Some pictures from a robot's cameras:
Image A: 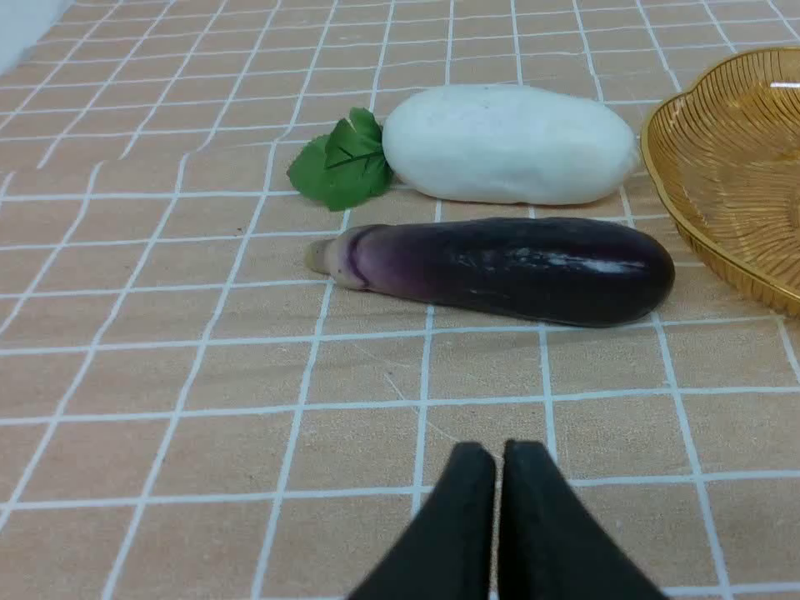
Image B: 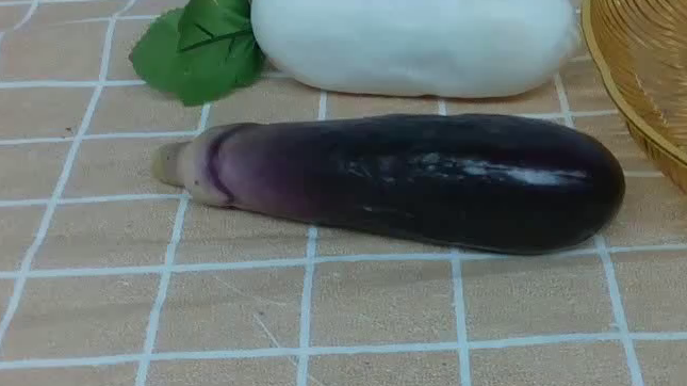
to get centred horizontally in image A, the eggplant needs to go left.
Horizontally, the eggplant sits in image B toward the right.
